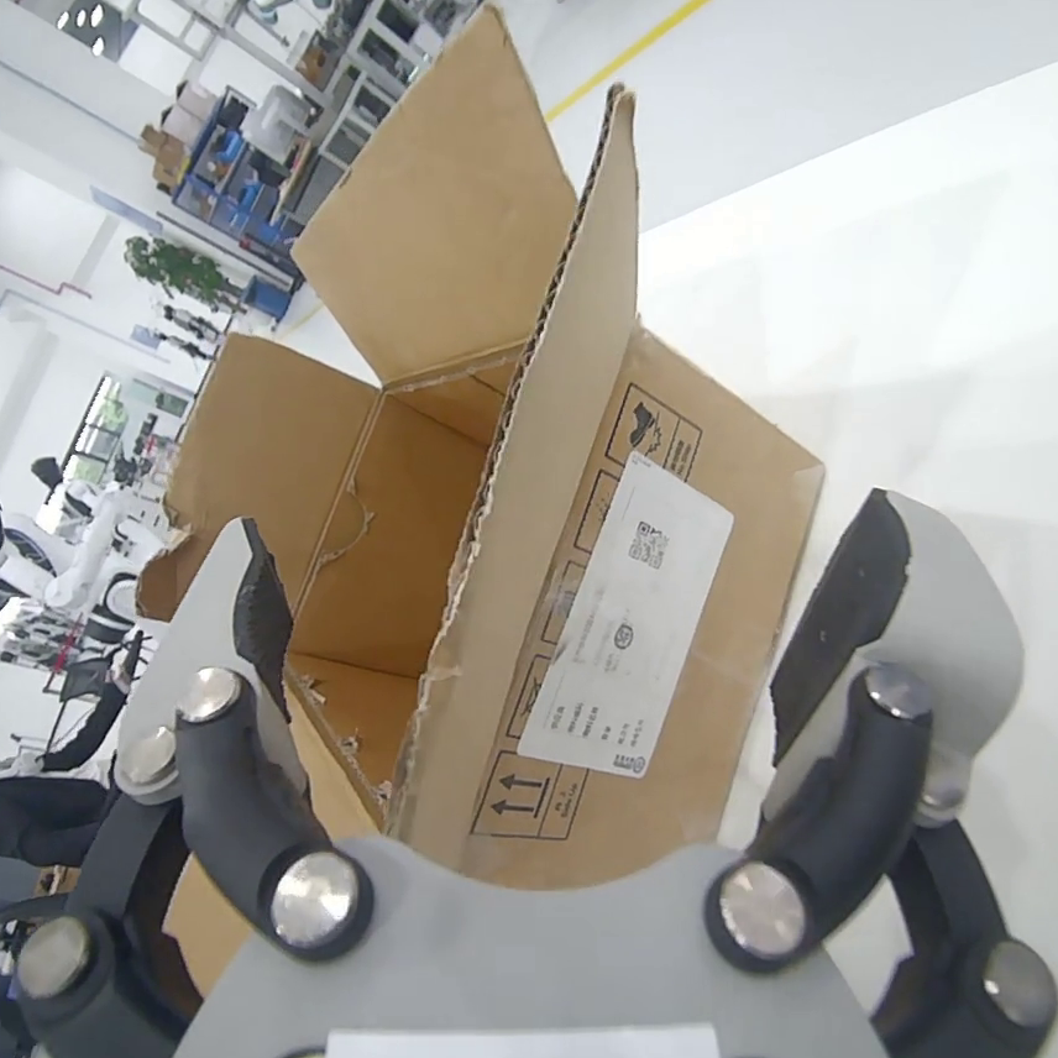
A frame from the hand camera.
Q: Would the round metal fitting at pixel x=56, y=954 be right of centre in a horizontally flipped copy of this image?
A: yes
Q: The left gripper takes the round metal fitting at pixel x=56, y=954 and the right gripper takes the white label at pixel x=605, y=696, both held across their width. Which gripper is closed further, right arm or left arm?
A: left arm
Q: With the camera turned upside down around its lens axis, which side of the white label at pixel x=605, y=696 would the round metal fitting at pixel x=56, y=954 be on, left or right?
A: right
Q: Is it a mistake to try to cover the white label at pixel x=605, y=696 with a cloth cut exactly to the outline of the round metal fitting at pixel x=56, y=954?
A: yes
